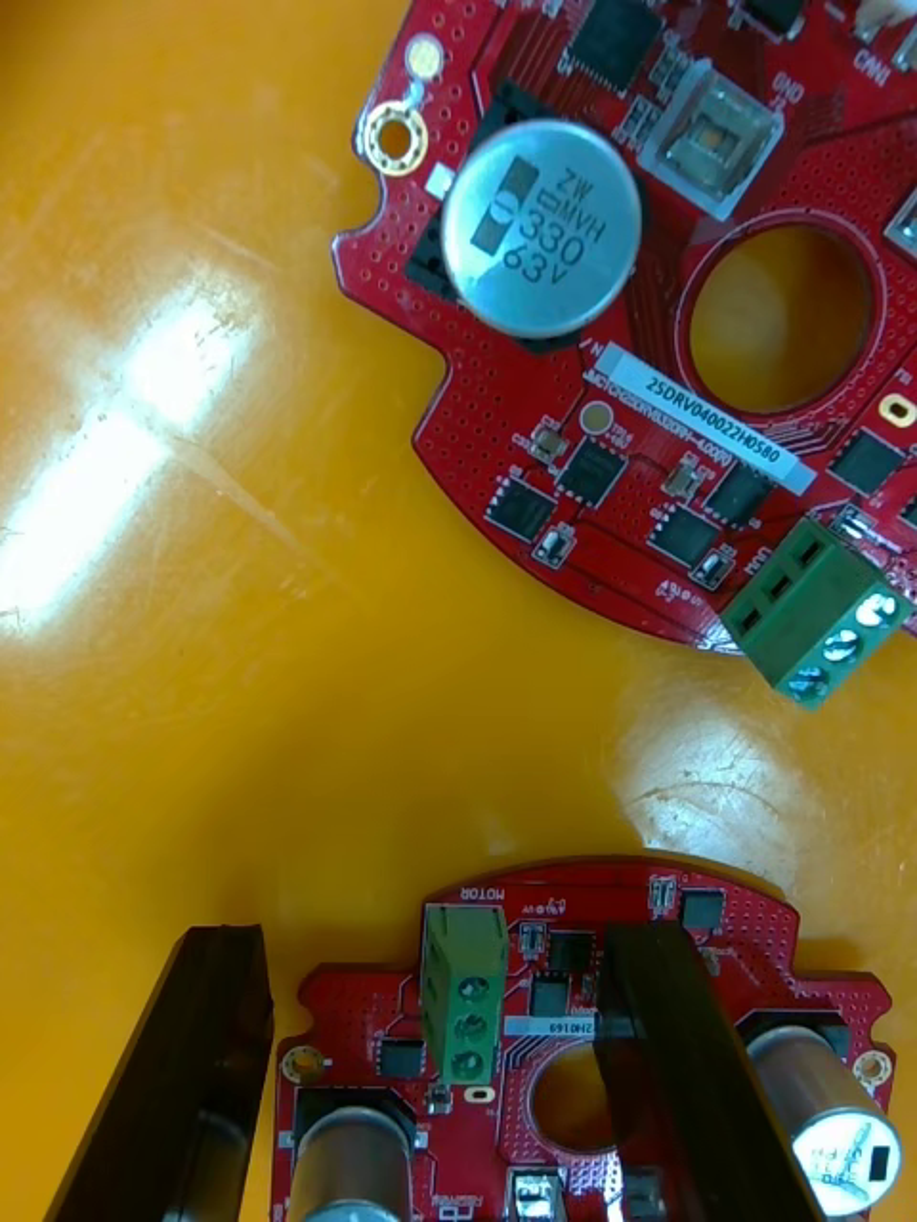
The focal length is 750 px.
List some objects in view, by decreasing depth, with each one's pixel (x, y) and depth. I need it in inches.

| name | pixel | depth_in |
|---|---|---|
| red circuit board | [463, 1159] | 4.3 |
| red circuit board | [652, 558] | 3.5 |

